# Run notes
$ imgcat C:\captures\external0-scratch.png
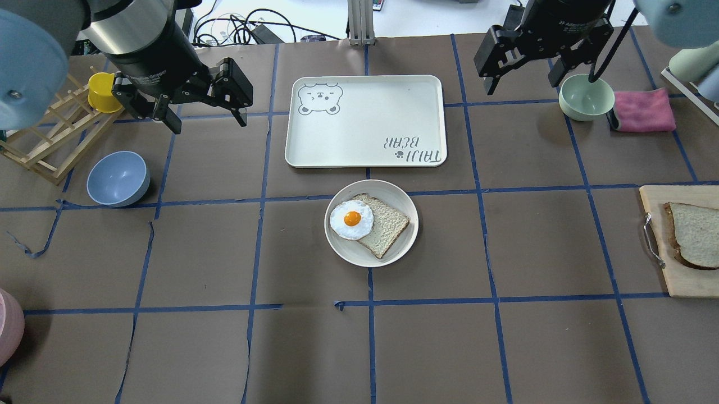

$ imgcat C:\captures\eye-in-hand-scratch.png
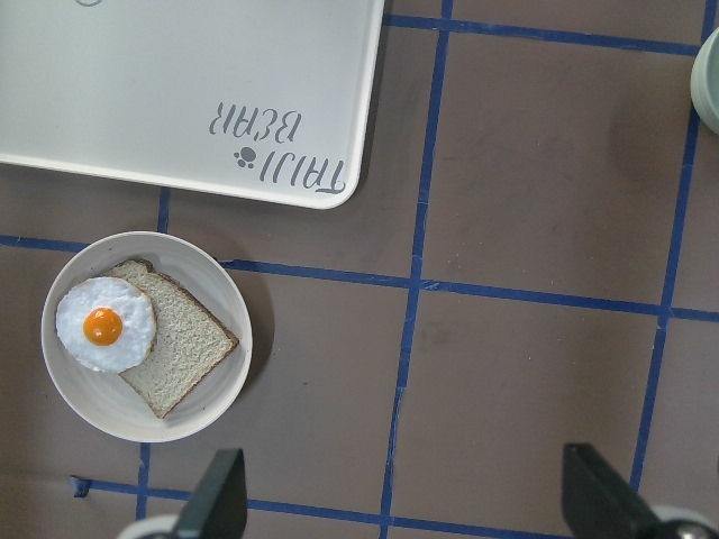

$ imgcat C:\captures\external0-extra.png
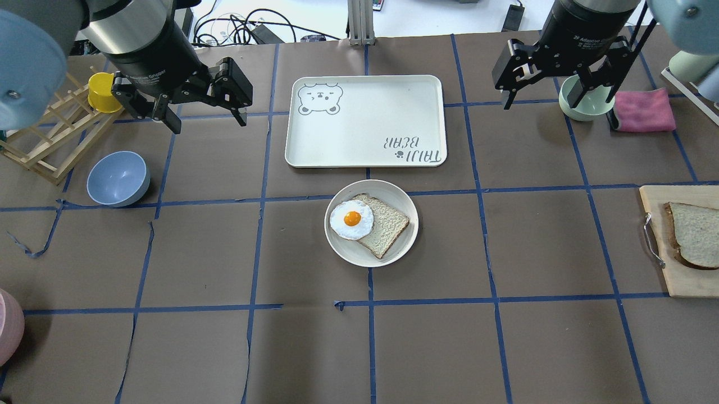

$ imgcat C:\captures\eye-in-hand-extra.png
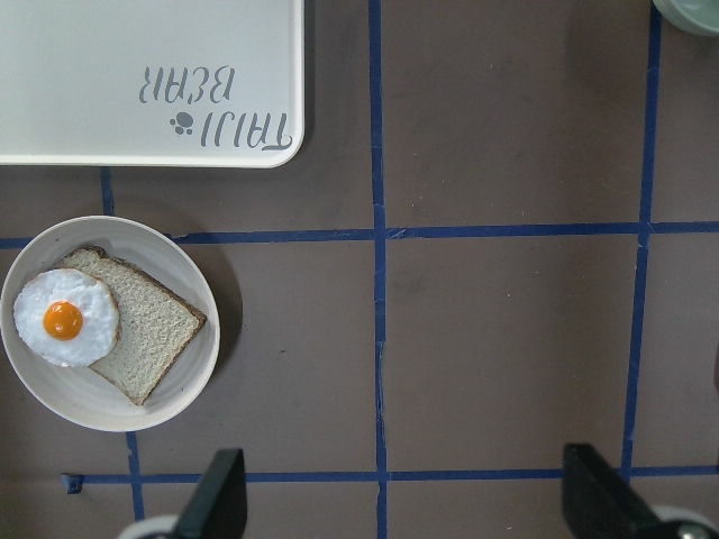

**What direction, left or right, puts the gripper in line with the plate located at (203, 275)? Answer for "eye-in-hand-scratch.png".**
left

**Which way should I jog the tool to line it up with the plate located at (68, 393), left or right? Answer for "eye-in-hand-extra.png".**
Left, no doubt.

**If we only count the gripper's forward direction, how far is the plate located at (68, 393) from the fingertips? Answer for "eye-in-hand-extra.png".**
0.32 metres or so.

